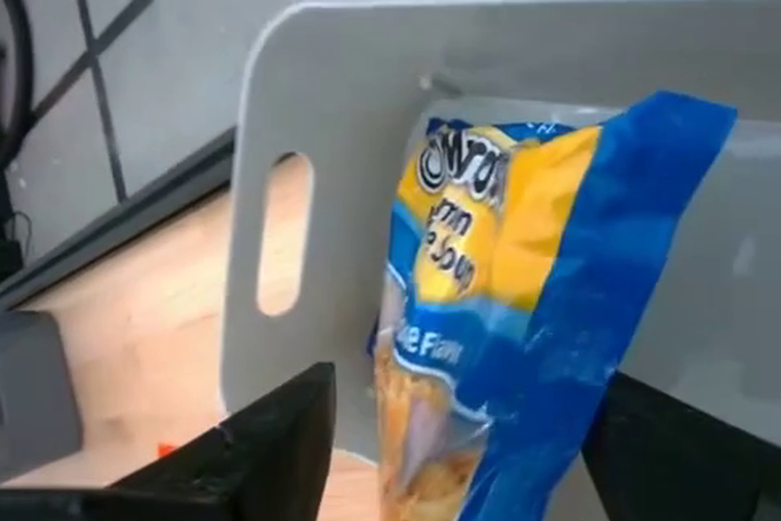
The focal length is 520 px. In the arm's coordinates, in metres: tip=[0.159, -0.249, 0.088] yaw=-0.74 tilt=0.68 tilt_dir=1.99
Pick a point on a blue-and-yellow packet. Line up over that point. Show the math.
Blue-and-yellow packet: pixel (511, 324)
Where the gripper would land: (450, 380)
Offset right in the image: about 0.021 m
Offset up in the image: about 0.017 m
Image right, in the arm's axes = (cos(yaw), sin(yaw)) = (cos(-0.74), sin(-0.74)) = (0.738, -0.674)
Image up, in the arm's axes = (-sin(yaw), cos(yaw)) = (0.674, 0.738)
Move = offset right * image right + offset up * image up = 0.021 * (0.738, -0.674) + 0.017 * (0.674, 0.738) = (0.027, -0.002) m
Goal = tip + move = (0.159, -0.249) + (0.027, -0.002) = (0.186, -0.251) m
Length of the move = sqrt(0.027^2 + (-0.002)^2) = 0.027 m
Lined up before the move (within 0.02 m)? 0.027 >= 0.02, so no
